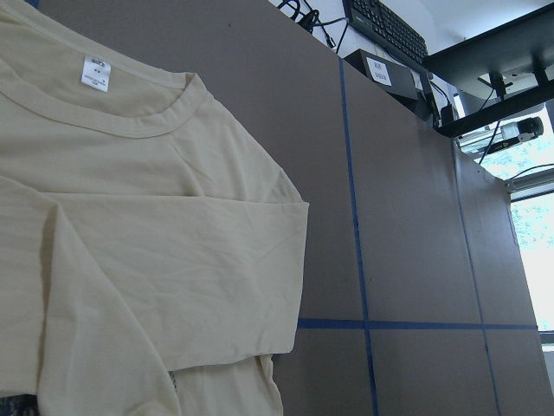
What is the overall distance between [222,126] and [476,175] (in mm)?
752

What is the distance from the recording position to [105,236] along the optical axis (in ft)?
0.915

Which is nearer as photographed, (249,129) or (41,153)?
(41,153)

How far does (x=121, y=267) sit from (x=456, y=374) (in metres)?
0.538

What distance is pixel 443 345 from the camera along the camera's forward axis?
600mm

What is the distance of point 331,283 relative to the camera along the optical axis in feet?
1.468

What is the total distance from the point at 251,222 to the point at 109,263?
0.140 meters

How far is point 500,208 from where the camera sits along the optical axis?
1011 mm

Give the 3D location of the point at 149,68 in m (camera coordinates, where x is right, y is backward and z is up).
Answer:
(-0.110, -0.345, 0.122)

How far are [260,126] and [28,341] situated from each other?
0.947ft

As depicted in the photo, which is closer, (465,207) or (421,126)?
(421,126)

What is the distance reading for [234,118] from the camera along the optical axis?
40.3 centimetres

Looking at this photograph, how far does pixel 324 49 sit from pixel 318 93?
8.7 centimetres

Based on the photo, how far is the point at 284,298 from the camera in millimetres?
379

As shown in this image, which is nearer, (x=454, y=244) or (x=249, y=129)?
(x=249, y=129)

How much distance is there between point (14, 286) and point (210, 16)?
32.0cm

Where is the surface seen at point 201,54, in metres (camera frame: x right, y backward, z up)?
(-0.075, -0.395, 0.153)

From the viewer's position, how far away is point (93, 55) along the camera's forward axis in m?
0.310

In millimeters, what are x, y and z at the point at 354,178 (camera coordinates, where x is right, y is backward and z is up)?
(103, -540, 42)

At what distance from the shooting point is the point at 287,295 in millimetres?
383

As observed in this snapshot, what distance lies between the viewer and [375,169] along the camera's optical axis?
59.0cm

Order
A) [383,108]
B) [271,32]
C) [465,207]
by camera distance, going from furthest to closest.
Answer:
[465,207] → [383,108] → [271,32]

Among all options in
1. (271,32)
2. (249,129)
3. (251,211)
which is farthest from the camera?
(271,32)
